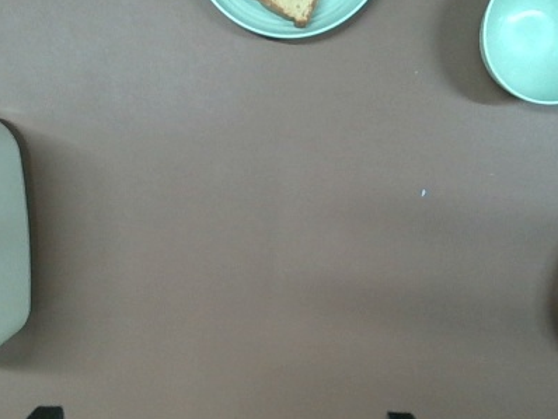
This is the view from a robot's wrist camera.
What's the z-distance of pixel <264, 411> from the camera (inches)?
24.6 inches
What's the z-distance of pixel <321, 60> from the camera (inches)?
22.3 inches
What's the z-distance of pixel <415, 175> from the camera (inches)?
23.0 inches
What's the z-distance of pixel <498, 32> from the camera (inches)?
21.5 inches
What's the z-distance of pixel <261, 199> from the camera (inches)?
23.1 inches
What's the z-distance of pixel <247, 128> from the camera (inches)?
22.7 inches
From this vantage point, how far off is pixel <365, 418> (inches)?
24.7 inches
